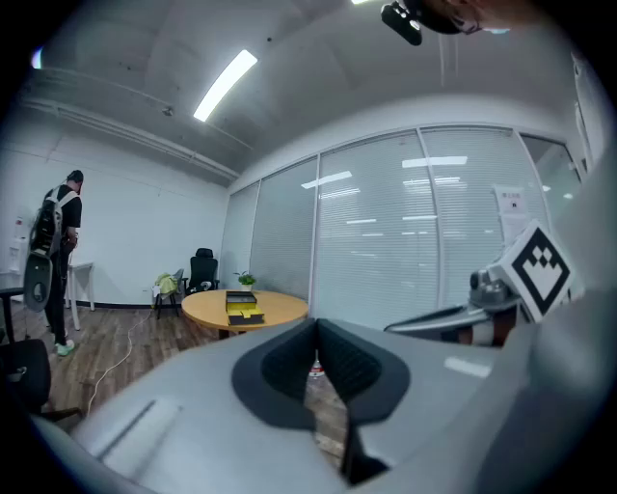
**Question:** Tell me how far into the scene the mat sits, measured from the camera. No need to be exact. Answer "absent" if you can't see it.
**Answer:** absent

**Question:** Is the spot at pixel (298, 233) at less than 90cm from the camera?
**Answer:** no

**Question:** Between the box at (243, 310) and the spot at pixel (424, 231), what's the distance? No need to be exact. Answer "absent" if you can't see it.
**Answer:** approximately 143cm

